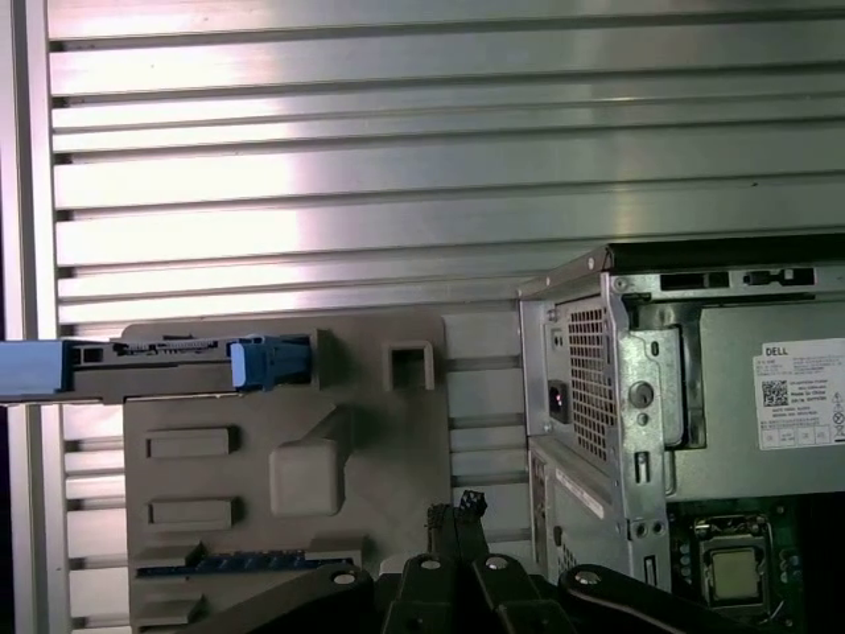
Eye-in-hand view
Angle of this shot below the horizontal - 87 deg
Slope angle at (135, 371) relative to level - 1 deg
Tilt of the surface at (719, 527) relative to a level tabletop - 8 deg
